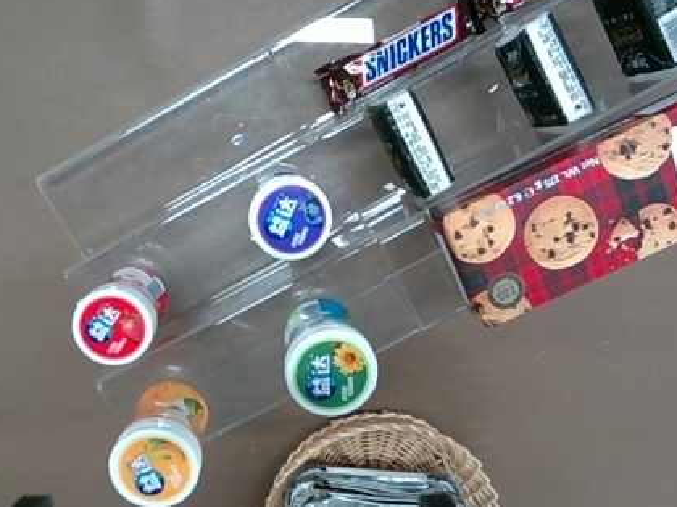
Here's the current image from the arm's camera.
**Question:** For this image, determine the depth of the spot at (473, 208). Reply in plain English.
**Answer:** From the lens, the spot at (473, 208) is about 39.8 centimetres away.

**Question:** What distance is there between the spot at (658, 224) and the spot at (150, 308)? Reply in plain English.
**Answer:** From the spot at (658, 224) to the spot at (150, 308) it is 32.0 centimetres.

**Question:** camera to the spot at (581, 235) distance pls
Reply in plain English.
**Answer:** The camera sees the spot at (581, 235) at a depth of 40.0 centimetres.

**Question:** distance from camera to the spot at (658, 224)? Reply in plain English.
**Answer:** Looking through the camera, the spot at (658, 224) is about 40.7 centimetres away.

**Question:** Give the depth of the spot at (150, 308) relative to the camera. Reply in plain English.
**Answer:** As far as I can tell, the spot at (150, 308) is 41.2 centimetres from the camera.

